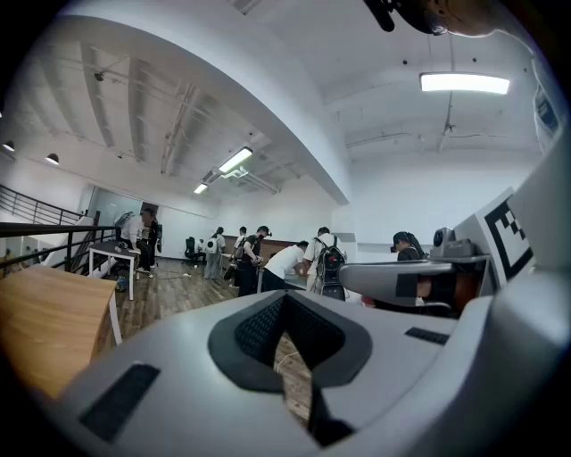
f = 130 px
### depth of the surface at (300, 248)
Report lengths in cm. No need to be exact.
Depth: 200 cm.

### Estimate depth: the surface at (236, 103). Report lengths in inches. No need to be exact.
Looks like 27 in.

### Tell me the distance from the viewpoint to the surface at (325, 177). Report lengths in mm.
The depth is 1487 mm.

